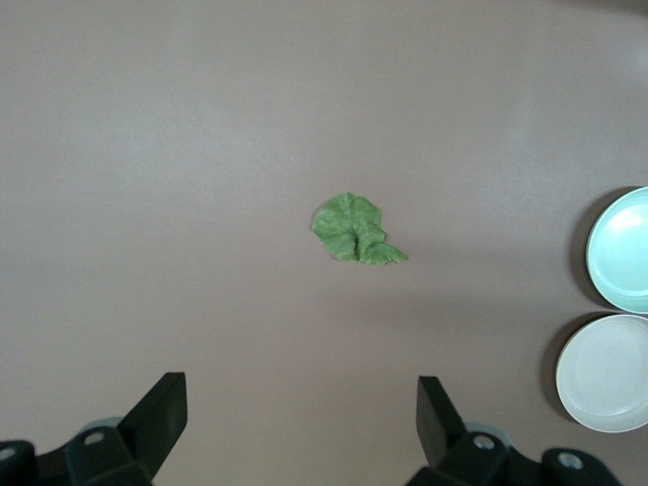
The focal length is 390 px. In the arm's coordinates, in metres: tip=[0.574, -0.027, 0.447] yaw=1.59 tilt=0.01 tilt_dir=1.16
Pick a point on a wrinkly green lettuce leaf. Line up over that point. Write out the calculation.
Wrinkly green lettuce leaf: at (349, 233)
Spot straight below the gripper: (317, 260)
Error right in the picture: about 0.050 m
Error up in the picture: about 0.042 m
Picture right, in the arm's axes = (cos(yaw), sin(yaw)) = (cos(1.59), sin(1.59)) = (-0.019, 1.000)
Picture up, in the arm's axes = (-sin(yaw), cos(yaw)) = (-1.000, -0.019)
Move = error right * picture right + error up * picture up = 0.050 * (-0.019, 1.000) + 0.042 * (-1.000, -0.019) = (-0.043, 0.049) m
New position = tip + move = (0.574, -0.027) + (-0.043, 0.049) = (0.531, 0.022) m
Length of the move = sqrt((-0.043)^2 + 0.049^2) = 0.065 m
Lined up to begin with (within 0.02 m)? 0.065 >= 0.02, so no
